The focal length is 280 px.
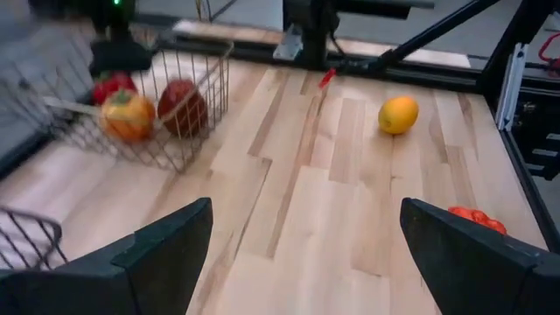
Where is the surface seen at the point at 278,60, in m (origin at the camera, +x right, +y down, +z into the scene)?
(-0.008, -0.220, 0.628)

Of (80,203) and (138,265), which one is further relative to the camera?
(80,203)

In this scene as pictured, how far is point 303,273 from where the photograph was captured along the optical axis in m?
0.317

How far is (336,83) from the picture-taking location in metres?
0.591

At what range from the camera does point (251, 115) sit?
513 millimetres

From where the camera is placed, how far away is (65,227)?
0.353 metres

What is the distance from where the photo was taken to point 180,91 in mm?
422

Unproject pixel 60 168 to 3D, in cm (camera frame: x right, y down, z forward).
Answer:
(-33.1, 1.2, 41.9)

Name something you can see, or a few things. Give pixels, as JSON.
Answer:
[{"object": "dark red apple", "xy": [182, 107]}]

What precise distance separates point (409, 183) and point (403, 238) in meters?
0.094

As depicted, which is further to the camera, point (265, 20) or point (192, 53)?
point (265, 20)

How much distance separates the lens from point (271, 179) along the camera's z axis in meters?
0.409

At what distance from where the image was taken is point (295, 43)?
65.9 cm

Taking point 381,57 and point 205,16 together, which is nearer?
point 381,57

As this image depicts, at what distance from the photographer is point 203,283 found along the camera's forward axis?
308 millimetres

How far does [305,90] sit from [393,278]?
382mm

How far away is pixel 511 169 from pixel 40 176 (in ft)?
2.306

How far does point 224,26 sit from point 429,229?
2.609ft
